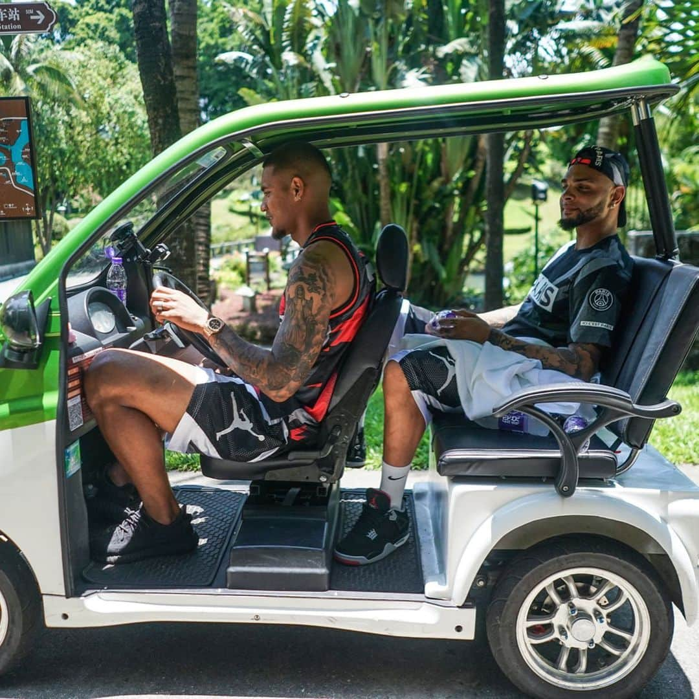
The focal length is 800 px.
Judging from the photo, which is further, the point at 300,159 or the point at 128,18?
the point at 128,18

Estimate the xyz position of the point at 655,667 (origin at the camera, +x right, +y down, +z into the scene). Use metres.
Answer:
(1.01, 1.05, 2.64)

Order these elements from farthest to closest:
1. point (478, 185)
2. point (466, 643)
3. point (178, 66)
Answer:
point (478, 185), point (178, 66), point (466, 643)

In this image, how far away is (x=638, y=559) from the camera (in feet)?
8.56

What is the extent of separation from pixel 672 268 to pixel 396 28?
11.5 m

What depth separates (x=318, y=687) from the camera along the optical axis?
279 centimetres

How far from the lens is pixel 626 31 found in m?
8.41

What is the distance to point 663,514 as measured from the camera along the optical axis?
8.49ft

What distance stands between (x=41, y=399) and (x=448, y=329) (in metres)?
1.47

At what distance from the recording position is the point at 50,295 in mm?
2553

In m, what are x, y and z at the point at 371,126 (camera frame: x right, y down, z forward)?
(0.08, -0.82, 2.96)

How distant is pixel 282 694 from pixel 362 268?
1517mm

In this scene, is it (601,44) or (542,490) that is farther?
(601,44)

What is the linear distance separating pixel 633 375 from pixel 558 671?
102 centimetres

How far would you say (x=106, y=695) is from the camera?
273cm

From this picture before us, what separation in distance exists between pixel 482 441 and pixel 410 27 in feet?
45.7

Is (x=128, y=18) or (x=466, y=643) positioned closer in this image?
(x=466, y=643)

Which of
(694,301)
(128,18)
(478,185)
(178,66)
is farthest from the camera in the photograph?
(478,185)

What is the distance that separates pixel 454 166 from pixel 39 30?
30.5 feet

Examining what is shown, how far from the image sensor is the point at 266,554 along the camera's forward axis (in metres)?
2.74

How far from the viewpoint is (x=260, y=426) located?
2848 mm

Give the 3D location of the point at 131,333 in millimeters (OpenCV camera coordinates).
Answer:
(-894, -65, 3283)

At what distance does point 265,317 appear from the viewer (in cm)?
1477
